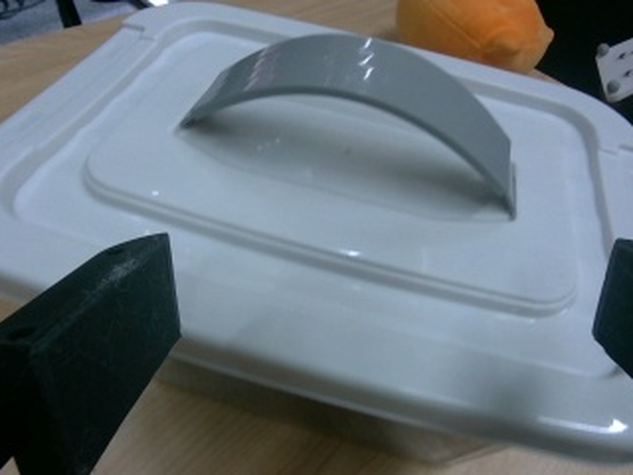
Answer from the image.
the surface at (266,345) depth from viewpoint	12 cm
further back: the surface at (556,147) or the surface at (200,105)	The surface at (556,147)
the surface at (542,280) z-depth	14 cm
the surface at (327,392) vs the surface at (535,262) closest	The surface at (327,392)
